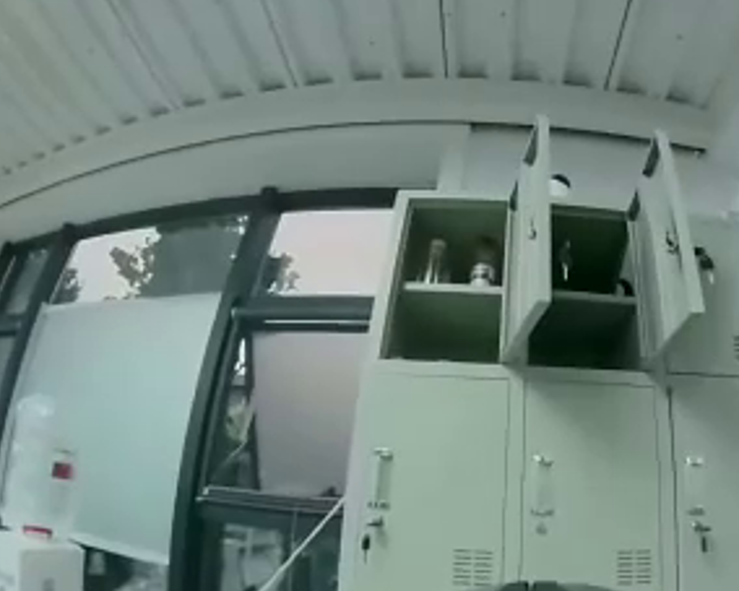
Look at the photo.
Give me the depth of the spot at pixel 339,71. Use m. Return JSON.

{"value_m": 2.076}

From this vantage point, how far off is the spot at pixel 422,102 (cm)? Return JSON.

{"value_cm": 194.6}

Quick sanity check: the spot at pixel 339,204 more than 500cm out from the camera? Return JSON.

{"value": false}

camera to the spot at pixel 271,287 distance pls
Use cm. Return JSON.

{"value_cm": 221.3}

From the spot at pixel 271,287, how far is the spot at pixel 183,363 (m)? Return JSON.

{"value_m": 0.597}

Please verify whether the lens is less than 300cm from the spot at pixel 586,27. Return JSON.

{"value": true}

